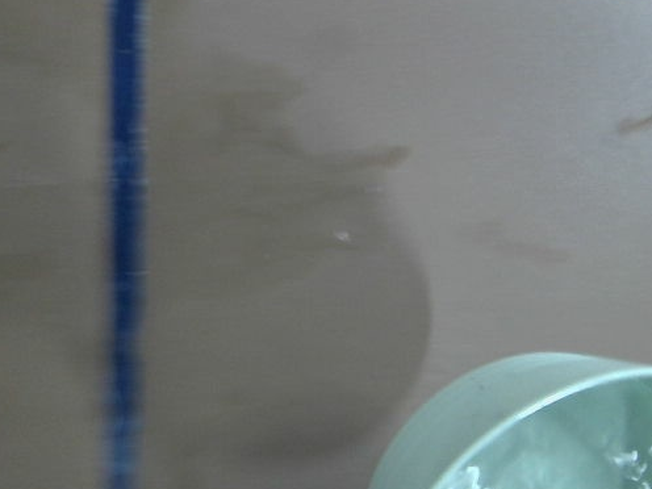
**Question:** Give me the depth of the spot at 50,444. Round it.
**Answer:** 20 centimetres

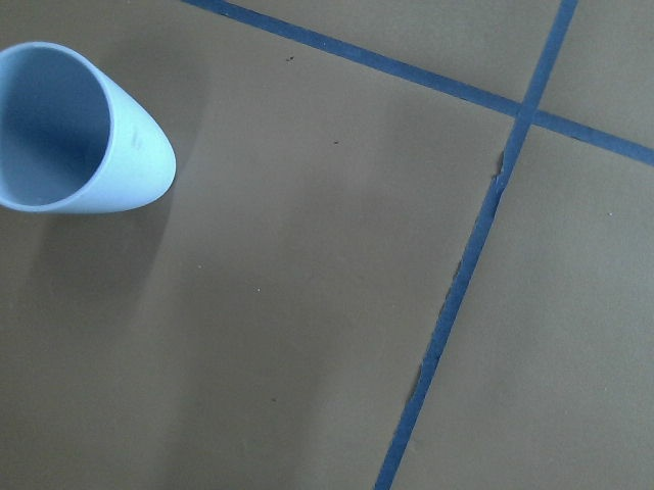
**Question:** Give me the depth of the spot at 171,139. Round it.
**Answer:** 32 centimetres

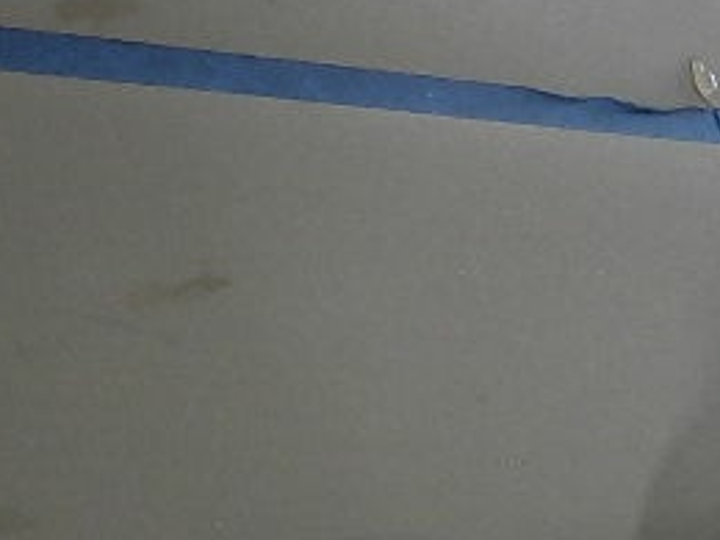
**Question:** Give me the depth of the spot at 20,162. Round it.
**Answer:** 30 centimetres

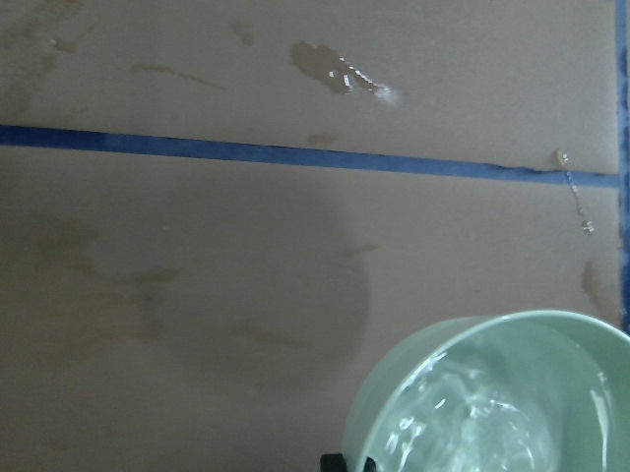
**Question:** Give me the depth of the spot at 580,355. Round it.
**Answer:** 19 centimetres

